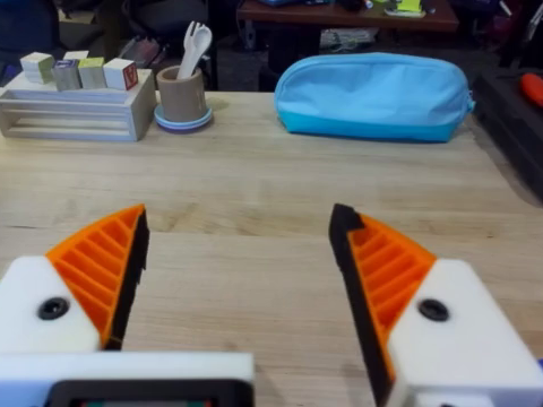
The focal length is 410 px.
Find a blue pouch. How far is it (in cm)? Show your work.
Pixel: (385, 96)
Opposite edges: (275, 93), (471, 99)
Size in pixels = √((471 − 275)² + (99 − 93)²) = 196 px
True size ≈ 23.9 cm
Depth = focal length × true size / size in pixels = 410 × 23.9 / 196 = 50.0 cm
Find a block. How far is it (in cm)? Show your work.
Pixel: (119, 69)
Opposite edges: (104, 74), (136, 74)
Size in pixels = 136 − 104 = 32 px
True size ≈ 3.9 cm
Depth = focal length × true size / size in pixels = 410 × 3.9 / 32 = 50.0 cm
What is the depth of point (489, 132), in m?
0.53
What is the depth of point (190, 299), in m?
0.34
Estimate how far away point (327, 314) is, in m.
0.33
